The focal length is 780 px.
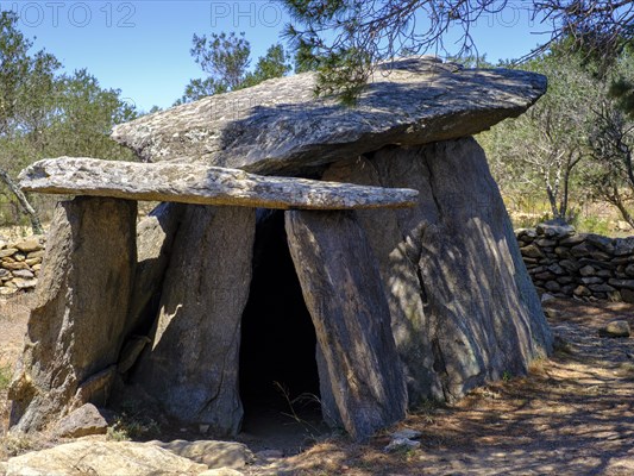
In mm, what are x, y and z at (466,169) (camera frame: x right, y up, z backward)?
(1437, 656, -7486)

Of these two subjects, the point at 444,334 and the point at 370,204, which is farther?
the point at 444,334

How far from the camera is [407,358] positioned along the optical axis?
6491 mm

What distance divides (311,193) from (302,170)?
5.98 feet

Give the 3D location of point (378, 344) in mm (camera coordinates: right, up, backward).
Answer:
(457, -786, -5772)

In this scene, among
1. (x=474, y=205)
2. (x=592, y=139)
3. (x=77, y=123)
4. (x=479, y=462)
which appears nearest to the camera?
(x=479, y=462)

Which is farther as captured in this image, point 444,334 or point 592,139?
point 592,139

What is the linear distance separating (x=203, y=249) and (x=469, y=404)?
8.41 feet

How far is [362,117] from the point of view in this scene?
21.0 ft

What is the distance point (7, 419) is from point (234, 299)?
1.95 m

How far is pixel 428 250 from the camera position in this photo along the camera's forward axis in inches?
271

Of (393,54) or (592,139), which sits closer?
(393,54)

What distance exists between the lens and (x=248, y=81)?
16677 millimetres

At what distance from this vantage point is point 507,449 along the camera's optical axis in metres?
5.30

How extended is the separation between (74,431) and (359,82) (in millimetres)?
3538

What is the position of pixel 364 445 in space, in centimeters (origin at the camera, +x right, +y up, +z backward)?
(33, -144, -543)

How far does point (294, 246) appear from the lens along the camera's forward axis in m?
5.57

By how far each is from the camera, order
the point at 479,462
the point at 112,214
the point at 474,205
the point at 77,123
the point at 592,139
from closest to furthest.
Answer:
1. the point at 479,462
2. the point at 112,214
3. the point at 474,205
4. the point at 592,139
5. the point at 77,123

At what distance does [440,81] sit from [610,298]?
16.0ft

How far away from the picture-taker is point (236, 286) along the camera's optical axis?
6521mm

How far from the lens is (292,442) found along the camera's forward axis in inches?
240

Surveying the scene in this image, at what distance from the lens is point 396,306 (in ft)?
21.6

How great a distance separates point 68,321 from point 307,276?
6.07ft
